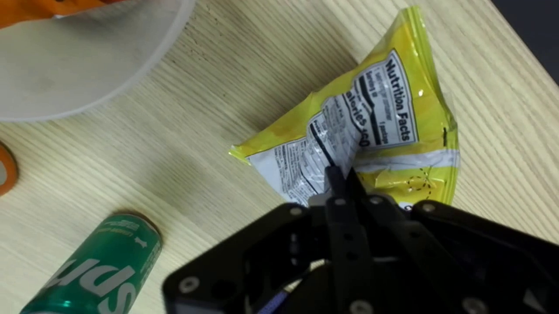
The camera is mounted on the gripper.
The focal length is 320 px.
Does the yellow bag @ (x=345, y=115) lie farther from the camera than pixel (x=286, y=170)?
nope
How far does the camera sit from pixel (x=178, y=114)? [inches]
9.4 in
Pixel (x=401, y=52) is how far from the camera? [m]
0.133 m
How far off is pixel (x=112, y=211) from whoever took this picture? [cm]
27.1 cm
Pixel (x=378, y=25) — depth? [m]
0.213 m
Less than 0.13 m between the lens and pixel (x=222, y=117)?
nope
